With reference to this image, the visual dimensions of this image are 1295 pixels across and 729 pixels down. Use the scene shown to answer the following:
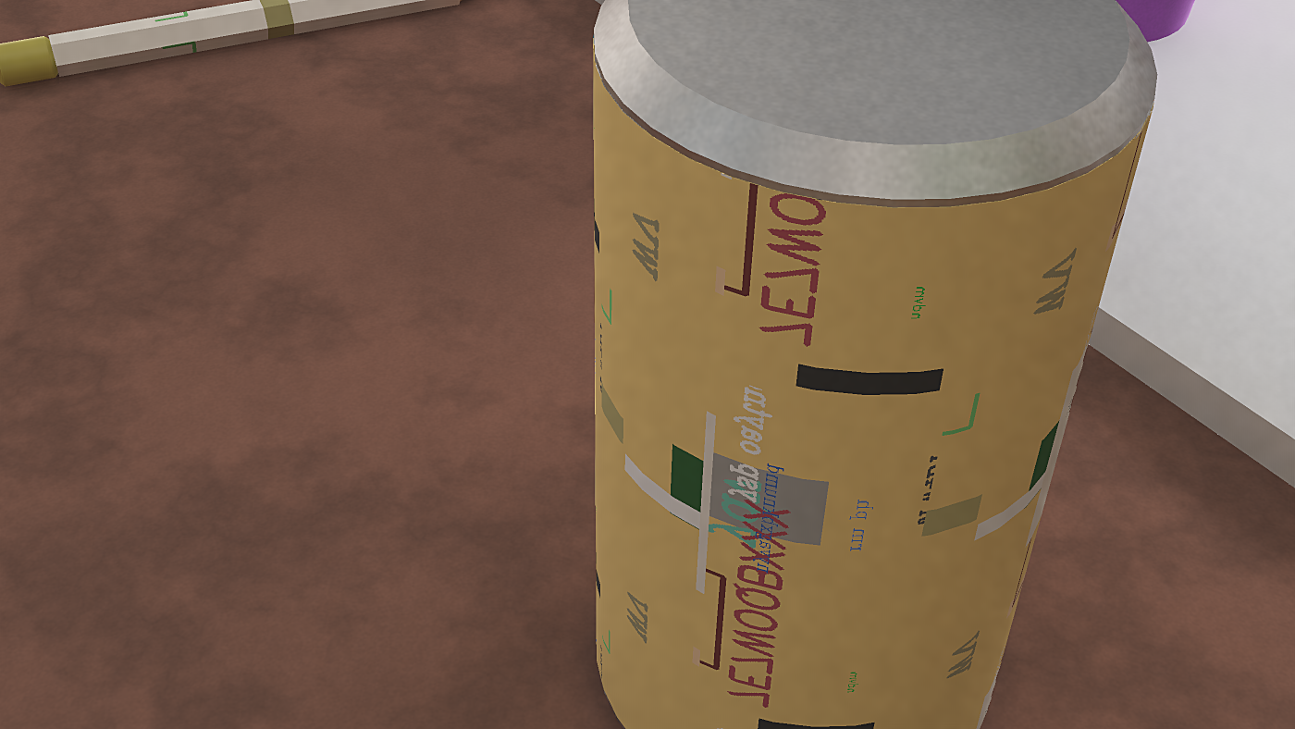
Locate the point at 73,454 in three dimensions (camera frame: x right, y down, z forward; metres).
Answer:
(-0.110, 0.017, 0.293)

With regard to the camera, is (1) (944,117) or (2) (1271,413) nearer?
(1) (944,117)

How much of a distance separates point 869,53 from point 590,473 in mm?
138

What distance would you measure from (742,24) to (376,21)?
267mm

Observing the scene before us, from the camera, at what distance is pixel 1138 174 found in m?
0.354

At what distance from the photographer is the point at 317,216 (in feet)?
1.157

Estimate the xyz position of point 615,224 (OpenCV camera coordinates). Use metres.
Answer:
(-0.004, -0.017, 0.182)

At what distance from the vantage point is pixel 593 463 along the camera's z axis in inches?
11.56

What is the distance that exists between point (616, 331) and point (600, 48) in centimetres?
3.6

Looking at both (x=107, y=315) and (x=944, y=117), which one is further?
(x=107, y=315)

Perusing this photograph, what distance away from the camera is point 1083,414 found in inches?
12.07

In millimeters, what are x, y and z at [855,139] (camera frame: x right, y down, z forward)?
(21, -23, 157)

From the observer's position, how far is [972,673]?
22.2 cm

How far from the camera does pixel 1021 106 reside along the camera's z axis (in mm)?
163

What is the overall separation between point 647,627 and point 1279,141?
0.754ft

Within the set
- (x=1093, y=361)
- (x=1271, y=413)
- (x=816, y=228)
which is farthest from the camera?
(x=1093, y=361)

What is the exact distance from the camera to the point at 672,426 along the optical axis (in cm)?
19.0

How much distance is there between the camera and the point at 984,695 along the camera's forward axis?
0.234 m

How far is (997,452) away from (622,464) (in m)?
0.050

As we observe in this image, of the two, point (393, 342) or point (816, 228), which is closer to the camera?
point (816, 228)

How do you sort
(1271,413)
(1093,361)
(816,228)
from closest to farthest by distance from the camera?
(816,228)
(1271,413)
(1093,361)

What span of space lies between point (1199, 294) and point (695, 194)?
0.625ft

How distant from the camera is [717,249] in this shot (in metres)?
0.168
